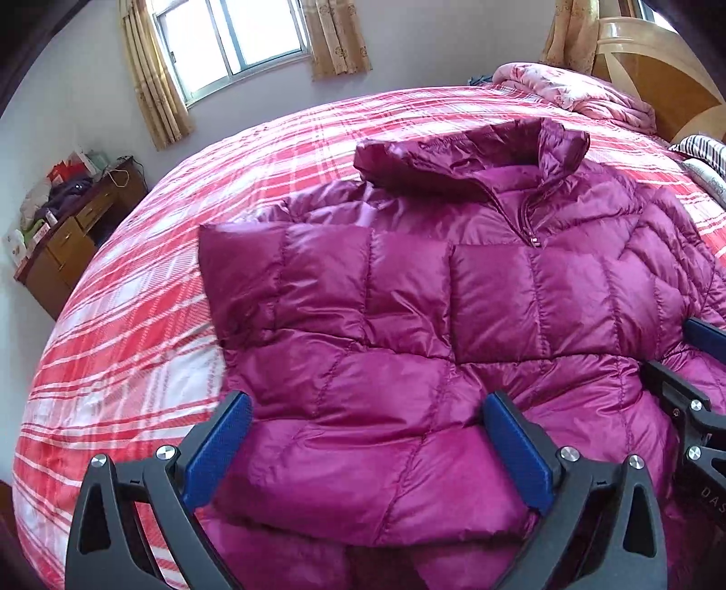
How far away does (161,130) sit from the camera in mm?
1207

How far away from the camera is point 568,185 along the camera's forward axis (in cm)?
17.2

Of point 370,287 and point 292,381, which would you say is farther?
point 370,287

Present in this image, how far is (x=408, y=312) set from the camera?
4.98 inches

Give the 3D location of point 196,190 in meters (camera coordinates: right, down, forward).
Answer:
(-0.334, -0.243, 0.445)

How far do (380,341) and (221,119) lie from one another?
2100mm

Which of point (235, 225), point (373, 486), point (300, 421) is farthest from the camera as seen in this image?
point (235, 225)

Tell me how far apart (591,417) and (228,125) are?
2.170m

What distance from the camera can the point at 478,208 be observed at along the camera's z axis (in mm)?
178

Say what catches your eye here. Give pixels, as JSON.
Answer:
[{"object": "cluttered wooden desk", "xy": [68, 245]}, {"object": "wooden headboard", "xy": [658, 59]}, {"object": "pink quilt", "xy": [567, 86]}]

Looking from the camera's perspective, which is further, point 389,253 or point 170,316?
point 170,316

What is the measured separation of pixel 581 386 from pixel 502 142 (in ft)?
0.843

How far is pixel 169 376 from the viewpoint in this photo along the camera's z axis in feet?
0.538

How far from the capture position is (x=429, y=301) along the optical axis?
0.129 m

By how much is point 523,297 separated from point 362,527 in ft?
0.390

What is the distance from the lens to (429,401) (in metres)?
0.102

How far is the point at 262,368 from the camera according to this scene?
0.119m

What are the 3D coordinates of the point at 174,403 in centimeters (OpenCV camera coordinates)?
(-12.8, 6.0, 14.9)
